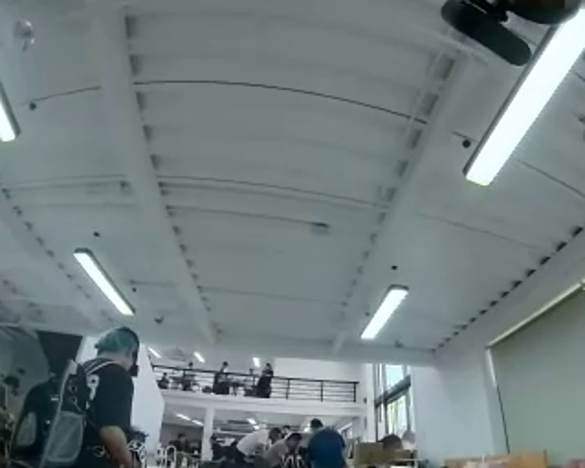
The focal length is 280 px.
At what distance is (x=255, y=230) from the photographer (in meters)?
2.646

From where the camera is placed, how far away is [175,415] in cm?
473.2

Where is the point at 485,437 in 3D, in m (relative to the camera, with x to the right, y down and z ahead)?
(2.452, 2.541, 2.335)

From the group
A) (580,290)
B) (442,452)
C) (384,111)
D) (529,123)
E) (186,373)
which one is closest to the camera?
(529,123)

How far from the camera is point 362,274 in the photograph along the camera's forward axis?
110.50 inches

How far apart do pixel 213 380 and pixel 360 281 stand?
3.407 metres

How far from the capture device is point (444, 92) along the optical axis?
151.0cm

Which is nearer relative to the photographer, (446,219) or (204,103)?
(204,103)

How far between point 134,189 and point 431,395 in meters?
4.917

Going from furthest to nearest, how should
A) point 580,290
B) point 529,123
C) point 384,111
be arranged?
1. point 580,290
2. point 384,111
3. point 529,123

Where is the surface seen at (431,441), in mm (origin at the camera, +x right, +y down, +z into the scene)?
(2245, 3403, 3336)

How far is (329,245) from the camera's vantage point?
2.662 m

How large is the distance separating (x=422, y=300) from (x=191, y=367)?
412.1cm

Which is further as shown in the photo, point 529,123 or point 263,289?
point 263,289

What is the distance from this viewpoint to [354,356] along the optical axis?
3.951 m

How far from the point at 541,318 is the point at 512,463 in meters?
1.804

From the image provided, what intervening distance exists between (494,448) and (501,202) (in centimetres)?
303.3

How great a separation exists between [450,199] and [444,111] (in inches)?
31.35

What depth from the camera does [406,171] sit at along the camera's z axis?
1966 mm

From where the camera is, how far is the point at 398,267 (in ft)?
8.895

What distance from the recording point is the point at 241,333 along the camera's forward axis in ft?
14.011

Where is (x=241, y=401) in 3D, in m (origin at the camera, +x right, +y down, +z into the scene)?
(-1.020, 2.757, 4.265)

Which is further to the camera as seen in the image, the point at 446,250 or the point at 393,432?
the point at 393,432
